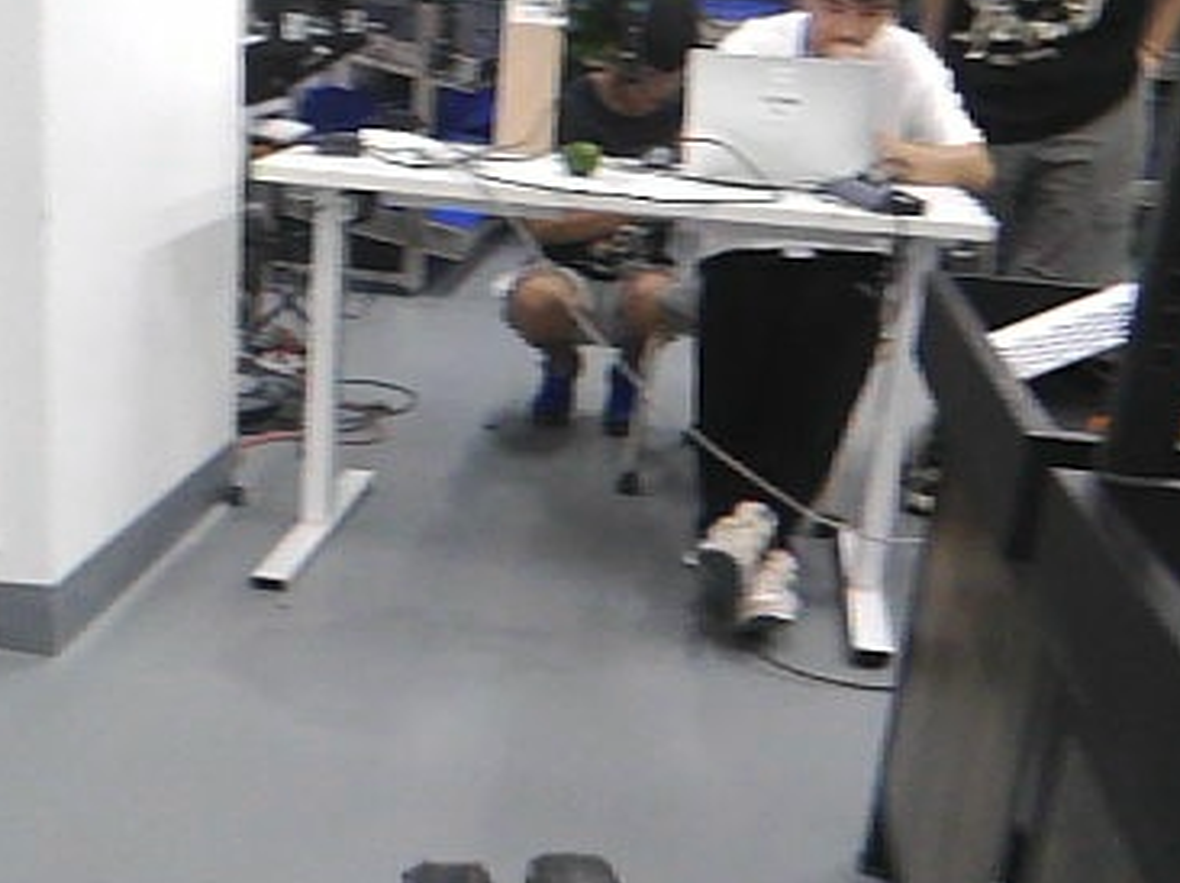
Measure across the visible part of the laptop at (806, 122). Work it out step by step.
True span ≈ 31.3 cm
Opposite edges: (687, 114), (874, 127)
Span in the image = √((874 - 687)² + (127 - 114)²) = 187 px
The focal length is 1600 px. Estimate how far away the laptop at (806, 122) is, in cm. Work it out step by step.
Depth = focal length · true span / span in the image = 1600 · 31.3 / 187 = 267.8 cm
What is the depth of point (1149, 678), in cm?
87.7
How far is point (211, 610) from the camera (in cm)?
278.4
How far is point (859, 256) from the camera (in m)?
3.024
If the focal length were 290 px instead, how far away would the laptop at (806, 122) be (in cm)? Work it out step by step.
Depth = focal length · true span / span in the image = 290 · 31.3 / 187 = 48.5 cm
